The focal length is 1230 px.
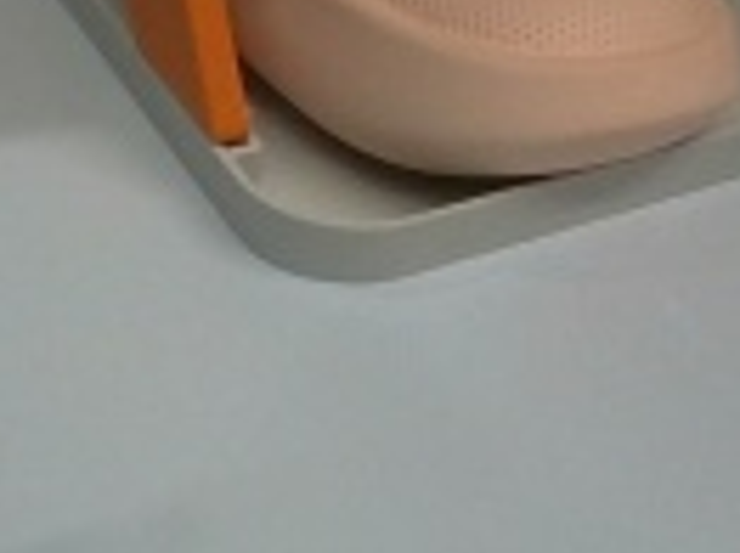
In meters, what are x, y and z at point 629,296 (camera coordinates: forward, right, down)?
(0.211, 0.045, 0.003)

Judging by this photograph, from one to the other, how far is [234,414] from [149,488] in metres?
0.018

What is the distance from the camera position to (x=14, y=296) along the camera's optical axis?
197 mm

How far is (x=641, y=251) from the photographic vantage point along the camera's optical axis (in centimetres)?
22.2

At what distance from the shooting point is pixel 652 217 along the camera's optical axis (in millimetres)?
230

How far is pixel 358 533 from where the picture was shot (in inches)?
6.59

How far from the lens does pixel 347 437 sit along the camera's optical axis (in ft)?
0.591

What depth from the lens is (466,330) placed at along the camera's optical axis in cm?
20.1

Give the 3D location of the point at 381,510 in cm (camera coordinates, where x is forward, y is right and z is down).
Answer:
(17.1, 0.2, 3.2)

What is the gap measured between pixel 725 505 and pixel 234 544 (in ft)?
0.231

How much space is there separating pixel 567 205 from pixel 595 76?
0.027 m

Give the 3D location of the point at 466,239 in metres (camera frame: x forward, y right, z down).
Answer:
(0.213, 0.017, -0.006)

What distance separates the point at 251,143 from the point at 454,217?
38 mm

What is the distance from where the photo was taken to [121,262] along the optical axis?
20.5cm

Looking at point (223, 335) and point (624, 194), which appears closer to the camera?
point (223, 335)

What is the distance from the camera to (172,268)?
0.206 meters

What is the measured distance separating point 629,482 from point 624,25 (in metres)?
0.081

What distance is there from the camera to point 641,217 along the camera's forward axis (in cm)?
22.9

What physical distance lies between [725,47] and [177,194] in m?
0.103

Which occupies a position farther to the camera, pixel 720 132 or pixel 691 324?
pixel 720 132
